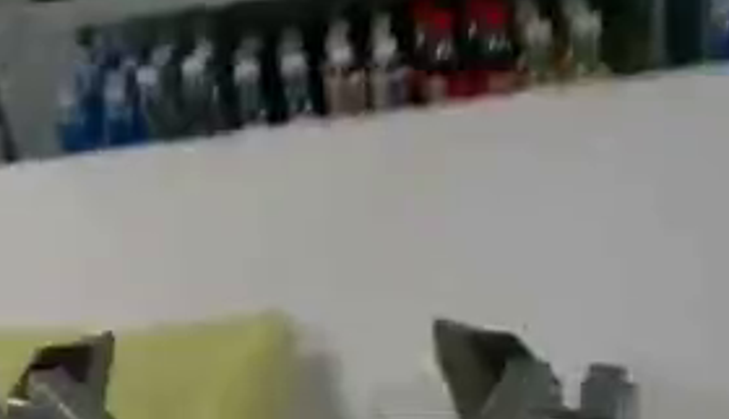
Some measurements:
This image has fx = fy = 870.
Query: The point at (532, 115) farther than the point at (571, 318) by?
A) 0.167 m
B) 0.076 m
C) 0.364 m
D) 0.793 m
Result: A
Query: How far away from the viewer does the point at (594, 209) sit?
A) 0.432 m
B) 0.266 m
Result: A
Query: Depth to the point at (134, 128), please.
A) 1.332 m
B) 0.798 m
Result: A
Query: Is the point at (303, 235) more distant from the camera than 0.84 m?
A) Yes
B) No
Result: B
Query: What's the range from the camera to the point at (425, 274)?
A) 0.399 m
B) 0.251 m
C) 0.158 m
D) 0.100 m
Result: A
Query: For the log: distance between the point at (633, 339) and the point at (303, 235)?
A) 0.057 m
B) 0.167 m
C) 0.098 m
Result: B
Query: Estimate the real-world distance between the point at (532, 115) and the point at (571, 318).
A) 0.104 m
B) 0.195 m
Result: B
